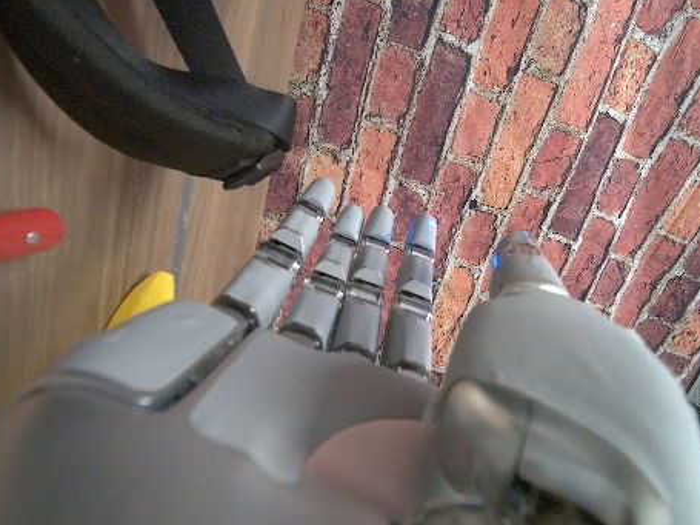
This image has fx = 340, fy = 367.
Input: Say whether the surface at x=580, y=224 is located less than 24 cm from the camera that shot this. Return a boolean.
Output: false
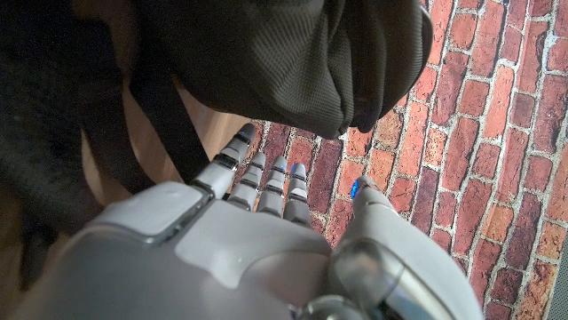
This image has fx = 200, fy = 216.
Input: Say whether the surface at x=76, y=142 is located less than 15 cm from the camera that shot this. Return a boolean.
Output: true
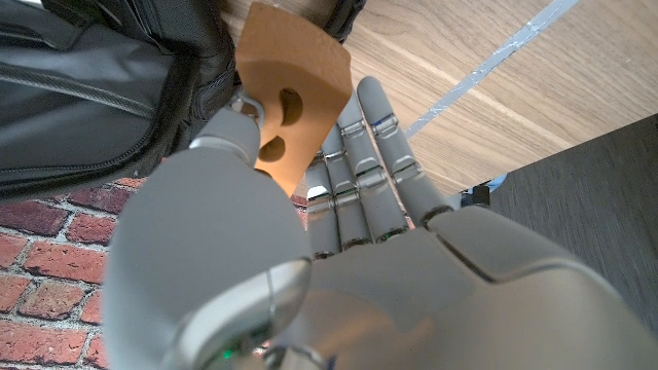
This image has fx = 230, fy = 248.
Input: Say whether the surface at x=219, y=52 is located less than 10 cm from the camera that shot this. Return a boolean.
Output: false
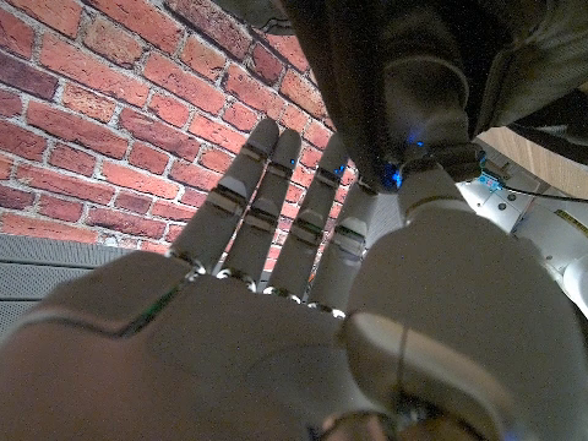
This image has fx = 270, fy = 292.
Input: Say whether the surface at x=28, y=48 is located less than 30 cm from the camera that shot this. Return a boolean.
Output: false
